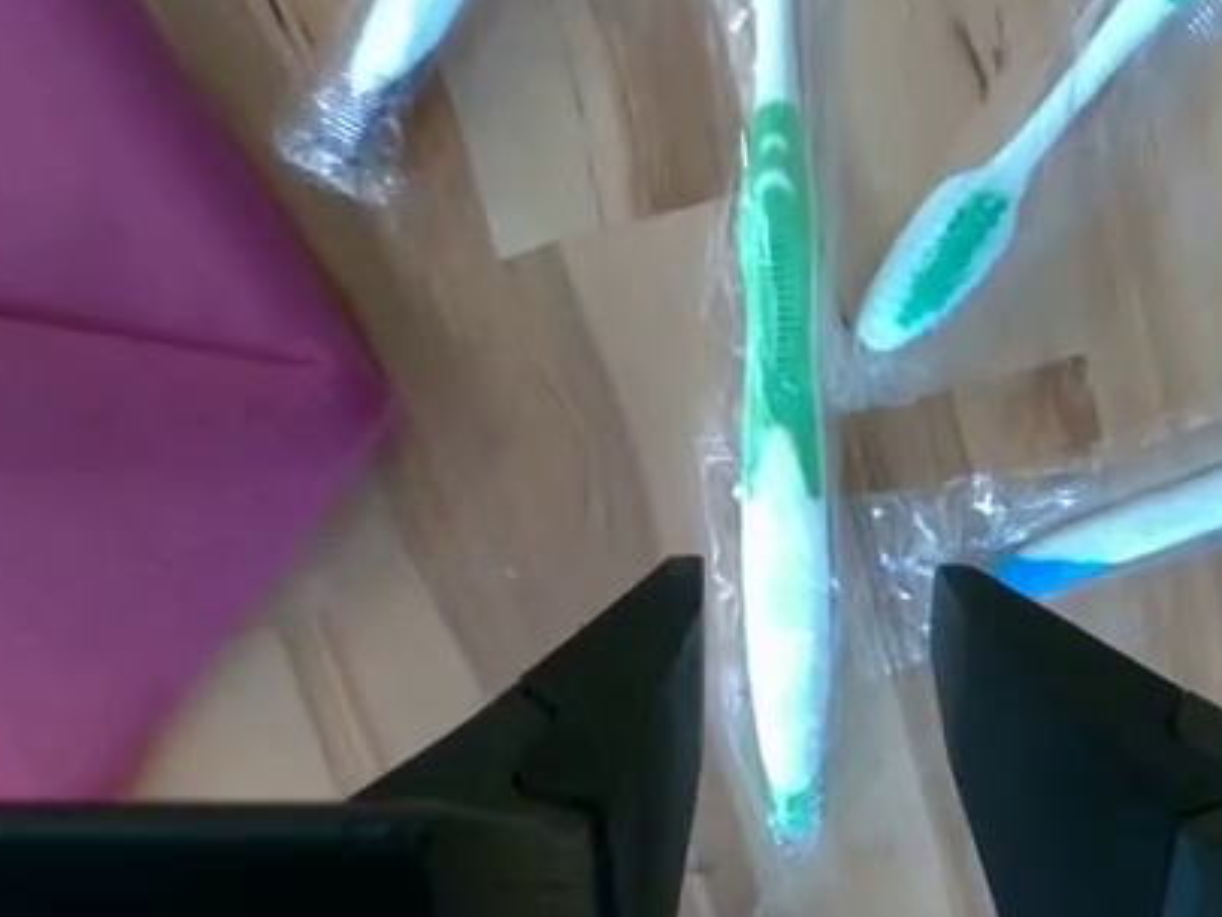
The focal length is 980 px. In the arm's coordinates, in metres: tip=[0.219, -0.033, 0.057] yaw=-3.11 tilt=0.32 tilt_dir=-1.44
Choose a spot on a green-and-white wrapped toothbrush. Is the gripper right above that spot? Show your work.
Green-and-white wrapped toothbrush: pixel (775, 449)
Going straight down, the gripper lands at: (808, 559)
Gap right in the picture ~ -0.005 m
Gap up in the picture ~ 0.018 m
Picture right, in the arm's axes = (cos(yaw), sin(yaw)) = (cos(-3.11), sin(-3.11)) = (-1.000, -0.032)
Picture up, in the arm's axes = (-sin(yaw), cos(yaw)) = (0.032, -1.000)
Move = gap right * picture right + gap up * picture up = -0.005 * (-1.000, -0.032) + 0.018 * (0.032, -1.000) = (0.006, -0.018) m
Goal = tip + move = (0.219, -0.033) + (0.006, -0.018) = (0.225, -0.051) m
Distance to move = sqrt(0.006**2 + (-0.018)**2) = 0.019 m
Lined up (within 0.02 m)? 0.019 < 0.02, so yes
